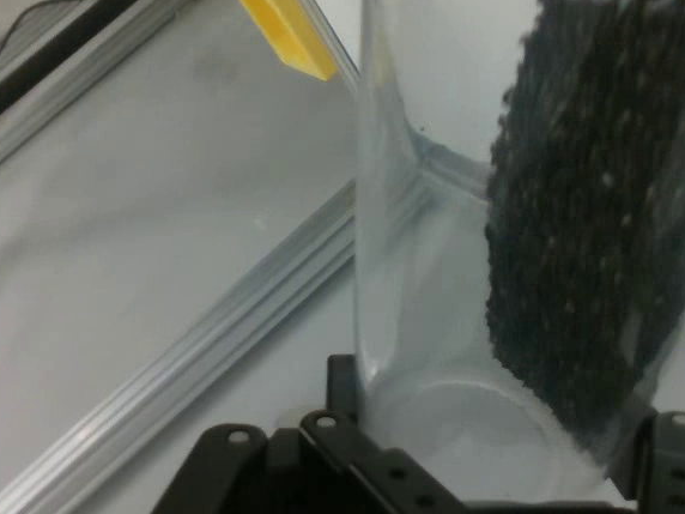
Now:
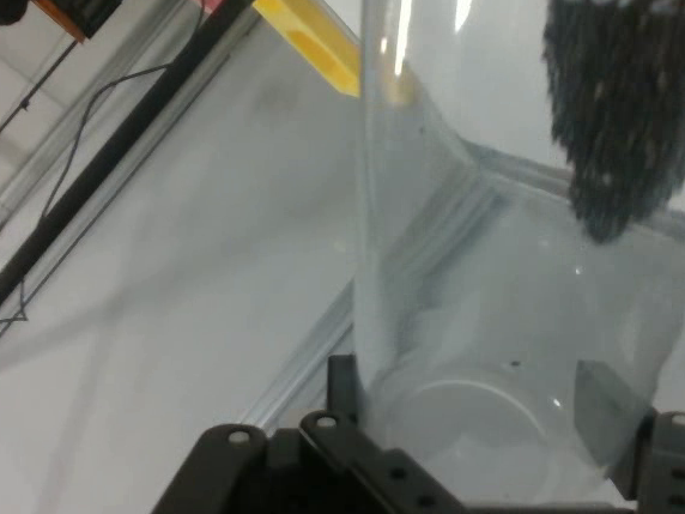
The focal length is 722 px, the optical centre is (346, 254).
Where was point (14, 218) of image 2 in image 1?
out of view
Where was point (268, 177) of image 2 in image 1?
[197, 142]
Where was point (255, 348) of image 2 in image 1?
[157, 312]
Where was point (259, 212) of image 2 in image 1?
[182, 176]
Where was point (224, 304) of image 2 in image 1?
[131, 264]
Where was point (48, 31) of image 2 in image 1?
out of view
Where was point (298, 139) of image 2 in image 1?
[234, 108]
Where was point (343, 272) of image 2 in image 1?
[260, 247]
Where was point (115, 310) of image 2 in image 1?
[11, 256]
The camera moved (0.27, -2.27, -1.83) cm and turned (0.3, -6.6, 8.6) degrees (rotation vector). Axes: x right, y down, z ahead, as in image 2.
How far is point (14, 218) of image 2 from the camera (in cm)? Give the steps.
Same point in image 1: out of view, so can't triangulate
Depth: about 454.5 cm
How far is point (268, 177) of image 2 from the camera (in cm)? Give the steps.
Same point in image 1: (197, 142)
Lens distortion: small
Without the rotation = (197, 142) rotated by (-0.3, 6.6, -8.6) degrees = (267, 165)
Shift in y = 165 - 177 = -12 px
Pixels from centre = 165 - 254 = -89 px
Depth = (focal length * move down - pixels from centre * move ahead) / shift = (722 * (-2.27) - (-89) * (-1.83)) / (-12) = (-1638.94 - 162.87) / (-12) = -1801.81 / (-12) = 150.2 cm
